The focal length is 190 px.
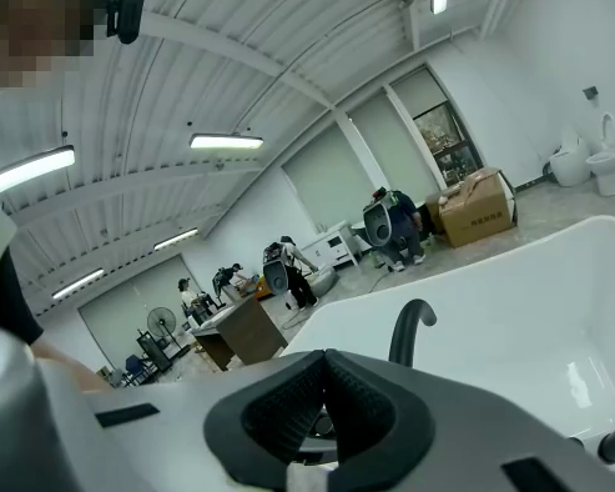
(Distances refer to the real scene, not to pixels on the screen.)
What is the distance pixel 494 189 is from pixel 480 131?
1600 mm

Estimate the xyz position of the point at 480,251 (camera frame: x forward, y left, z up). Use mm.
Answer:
(1449, -1733, -27)

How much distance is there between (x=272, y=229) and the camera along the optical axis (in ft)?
15.110

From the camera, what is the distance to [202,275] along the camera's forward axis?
5042 mm

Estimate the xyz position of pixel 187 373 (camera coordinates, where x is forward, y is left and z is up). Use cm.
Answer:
(268.8, 220.3, -221.8)

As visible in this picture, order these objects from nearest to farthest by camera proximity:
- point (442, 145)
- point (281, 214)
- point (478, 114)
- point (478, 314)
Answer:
point (478, 314)
point (478, 114)
point (442, 145)
point (281, 214)

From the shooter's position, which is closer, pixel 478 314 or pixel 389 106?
pixel 478 314

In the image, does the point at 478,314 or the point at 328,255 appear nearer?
the point at 478,314

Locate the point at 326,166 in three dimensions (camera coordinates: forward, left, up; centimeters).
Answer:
(357.1, -34.6, 155.8)

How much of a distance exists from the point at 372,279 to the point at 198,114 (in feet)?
9.971

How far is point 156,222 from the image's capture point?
3.573 metres

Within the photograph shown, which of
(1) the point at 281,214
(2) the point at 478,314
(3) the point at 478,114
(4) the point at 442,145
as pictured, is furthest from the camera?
(1) the point at 281,214

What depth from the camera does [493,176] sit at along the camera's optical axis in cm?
133.8

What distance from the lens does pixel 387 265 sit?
2343 mm

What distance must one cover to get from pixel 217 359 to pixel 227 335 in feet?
2.443

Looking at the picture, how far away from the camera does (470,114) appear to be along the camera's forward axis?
1.985 metres

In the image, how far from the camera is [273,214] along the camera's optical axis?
4.450 metres

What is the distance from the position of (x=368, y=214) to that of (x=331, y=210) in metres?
1.894

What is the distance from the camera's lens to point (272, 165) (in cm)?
405.1

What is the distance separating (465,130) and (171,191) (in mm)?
5103

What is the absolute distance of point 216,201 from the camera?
4.642 m

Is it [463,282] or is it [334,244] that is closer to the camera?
[463,282]

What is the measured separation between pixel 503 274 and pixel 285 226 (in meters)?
4.155
